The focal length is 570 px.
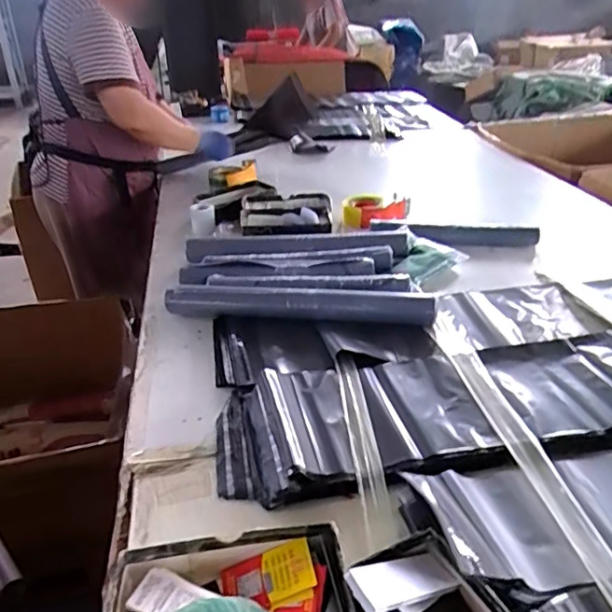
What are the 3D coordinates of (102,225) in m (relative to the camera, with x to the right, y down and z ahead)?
(-0.611, -0.242, 1.707)

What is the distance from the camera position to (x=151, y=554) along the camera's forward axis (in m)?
0.562

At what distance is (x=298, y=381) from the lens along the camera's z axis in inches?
31.93

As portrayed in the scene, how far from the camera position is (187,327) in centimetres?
99.9

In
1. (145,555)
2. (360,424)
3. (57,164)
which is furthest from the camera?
(57,164)

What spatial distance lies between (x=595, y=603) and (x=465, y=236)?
0.782 m

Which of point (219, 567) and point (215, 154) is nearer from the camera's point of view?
point (219, 567)

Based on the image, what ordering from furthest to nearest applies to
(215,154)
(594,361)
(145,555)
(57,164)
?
(215,154) → (57,164) → (594,361) → (145,555)

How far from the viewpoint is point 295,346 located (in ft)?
3.008

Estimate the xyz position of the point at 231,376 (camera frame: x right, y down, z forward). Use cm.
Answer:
(-11.4, 10.9, 87.8)

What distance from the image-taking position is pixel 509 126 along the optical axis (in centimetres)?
188.9

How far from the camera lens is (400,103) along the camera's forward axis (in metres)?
2.057

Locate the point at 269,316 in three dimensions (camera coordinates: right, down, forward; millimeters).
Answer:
(-64, 19, 992)

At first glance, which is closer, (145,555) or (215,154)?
(145,555)

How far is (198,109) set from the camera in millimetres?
2000

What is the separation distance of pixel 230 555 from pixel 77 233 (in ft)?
4.816

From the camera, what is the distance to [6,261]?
2.421 meters

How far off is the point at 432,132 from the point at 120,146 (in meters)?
1.087

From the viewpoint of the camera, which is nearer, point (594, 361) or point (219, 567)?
point (219, 567)

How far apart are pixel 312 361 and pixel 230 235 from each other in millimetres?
490

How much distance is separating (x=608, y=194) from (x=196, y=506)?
1.376 metres

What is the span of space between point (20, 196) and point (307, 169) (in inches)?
37.33

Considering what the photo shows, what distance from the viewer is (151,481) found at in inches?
27.81
